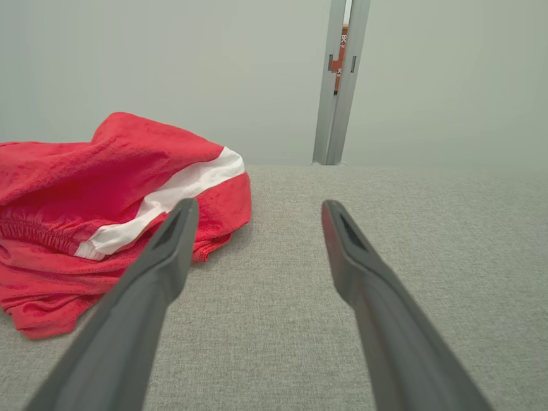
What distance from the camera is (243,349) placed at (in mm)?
218

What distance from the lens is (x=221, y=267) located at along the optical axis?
0.908ft

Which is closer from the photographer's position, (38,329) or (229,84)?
(38,329)

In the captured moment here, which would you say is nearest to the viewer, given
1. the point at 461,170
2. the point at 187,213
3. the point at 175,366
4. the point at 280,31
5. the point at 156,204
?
the point at 187,213

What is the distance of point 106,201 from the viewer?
0.767 ft

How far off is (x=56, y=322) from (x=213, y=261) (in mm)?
129

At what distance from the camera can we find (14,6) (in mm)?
561

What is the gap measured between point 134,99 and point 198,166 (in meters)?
0.52

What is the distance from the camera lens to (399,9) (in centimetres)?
63.6

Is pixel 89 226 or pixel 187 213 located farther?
pixel 89 226

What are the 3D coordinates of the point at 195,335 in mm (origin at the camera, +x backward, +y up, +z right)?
(-223, -94, -57)

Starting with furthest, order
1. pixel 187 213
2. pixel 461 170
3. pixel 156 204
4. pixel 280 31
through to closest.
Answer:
pixel 280 31
pixel 461 170
pixel 156 204
pixel 187 213

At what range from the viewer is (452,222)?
356 millimetres

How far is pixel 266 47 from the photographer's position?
2.142 ft

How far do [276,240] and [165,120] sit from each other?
1.758 ft

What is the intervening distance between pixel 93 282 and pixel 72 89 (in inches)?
24.99

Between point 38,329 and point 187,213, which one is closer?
point 187,213

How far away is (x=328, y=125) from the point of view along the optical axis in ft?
2.48

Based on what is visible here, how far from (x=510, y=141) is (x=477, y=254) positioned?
678mm

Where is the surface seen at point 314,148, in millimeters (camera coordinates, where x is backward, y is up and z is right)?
(-783, 145, 100)

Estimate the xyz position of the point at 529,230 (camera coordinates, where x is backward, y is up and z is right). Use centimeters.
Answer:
(-35.6, -2.7, 28.2)

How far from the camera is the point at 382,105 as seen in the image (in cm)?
74.1

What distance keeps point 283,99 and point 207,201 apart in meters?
0.51
